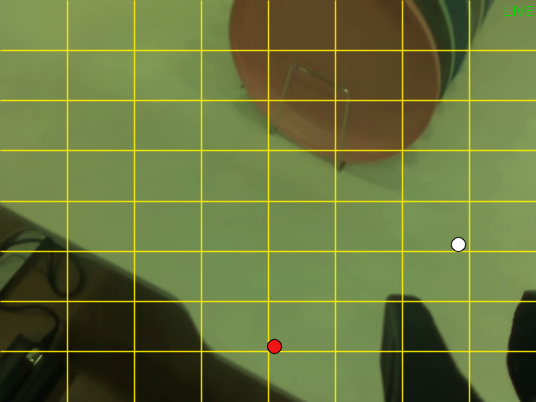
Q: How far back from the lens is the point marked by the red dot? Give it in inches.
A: 16.7 inches.
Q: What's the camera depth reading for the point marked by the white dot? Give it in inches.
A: Its depth is about 18.9 inches.
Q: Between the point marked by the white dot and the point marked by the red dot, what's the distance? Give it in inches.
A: Around 7.9 inches, point to point.
